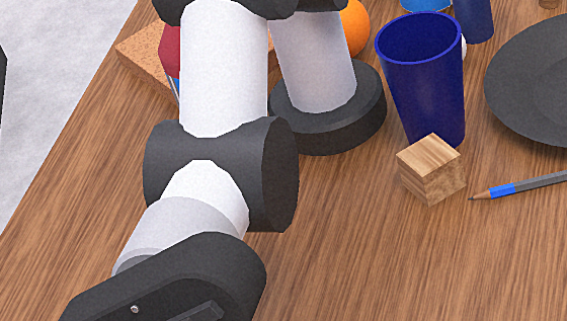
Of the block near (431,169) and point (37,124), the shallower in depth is the block near (431,169).
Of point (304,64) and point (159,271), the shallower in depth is point (159,271).
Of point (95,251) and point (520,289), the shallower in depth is point (520,289).
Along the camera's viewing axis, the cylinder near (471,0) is one hundred four centimetres out.
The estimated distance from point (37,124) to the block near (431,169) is one hundred sixty-eight centimetres.
